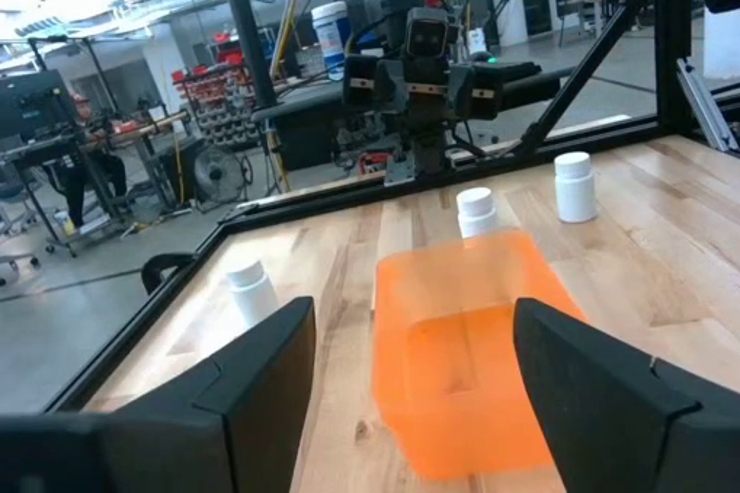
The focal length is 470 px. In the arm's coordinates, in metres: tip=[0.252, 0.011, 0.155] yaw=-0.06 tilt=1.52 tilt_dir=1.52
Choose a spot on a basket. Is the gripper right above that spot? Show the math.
Basket: pixel (464, 339)
Going straight down, the gripper lands: below the picture
Gap right in the picture ≈ 0.020 m
Gap up in the picture ≈ 0.241 m
Picture right, in the arm's axes = (cos(yaw), sin(yaw)) = (cos(-0.06), sin(-0.06)) = (0.998, -0.060)
Picture up, in the arm's axes = (-sin(yaw), cos(yaw)) = (0.060, 0.998)
Move = gap right · picture right + gap up · picture up = 0.020 · (0.998, -0.060) + 0.241 · (0.060, 0.998) = (0.034, 0.239) m
Target = tip + move = (0.252, 0.011) + (0.034, 0.239) = (0.286, 0.250) m
Distance to move = √(0.034² + 0.239²) = 0.241 m
Lined up (within 0.02 m)? 0.241 ≥ 0.02, so no
